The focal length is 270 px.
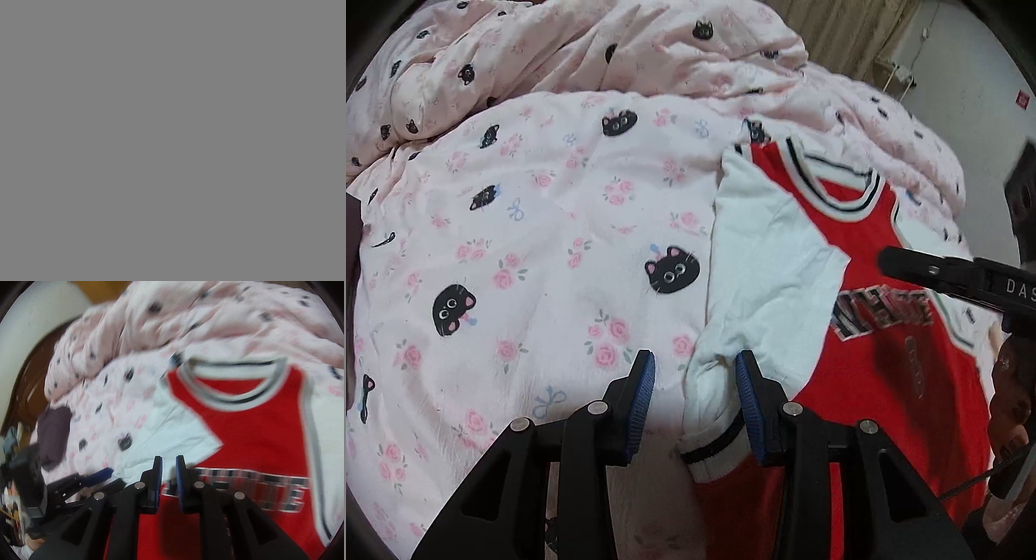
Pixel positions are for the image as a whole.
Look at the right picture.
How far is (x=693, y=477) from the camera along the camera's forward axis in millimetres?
94

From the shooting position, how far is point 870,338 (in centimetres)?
15.0

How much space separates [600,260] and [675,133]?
12.9cm

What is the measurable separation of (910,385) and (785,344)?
116 mm

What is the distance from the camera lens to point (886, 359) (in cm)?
14.2

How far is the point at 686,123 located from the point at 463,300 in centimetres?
20.9

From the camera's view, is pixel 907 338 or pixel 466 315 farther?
pixel 907 338

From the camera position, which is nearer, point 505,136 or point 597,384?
point 597,384

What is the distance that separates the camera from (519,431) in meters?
0.060

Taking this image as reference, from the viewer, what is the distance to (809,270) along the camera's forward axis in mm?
168

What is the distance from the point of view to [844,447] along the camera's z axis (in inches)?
2.38

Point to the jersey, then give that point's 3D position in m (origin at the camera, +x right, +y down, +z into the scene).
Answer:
[885,344], at (0.136, 0.038, 0.149)

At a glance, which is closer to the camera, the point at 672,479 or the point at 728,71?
the point at 672,479

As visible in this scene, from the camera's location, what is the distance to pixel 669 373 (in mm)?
118

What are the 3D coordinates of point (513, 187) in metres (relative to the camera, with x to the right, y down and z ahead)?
(-0.138, -0.080, 0.160)

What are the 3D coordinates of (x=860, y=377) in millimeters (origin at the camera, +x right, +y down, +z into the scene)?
(104, 53, 133)

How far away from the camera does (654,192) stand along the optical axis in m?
0.190

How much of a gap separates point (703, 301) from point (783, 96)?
275 millimetres
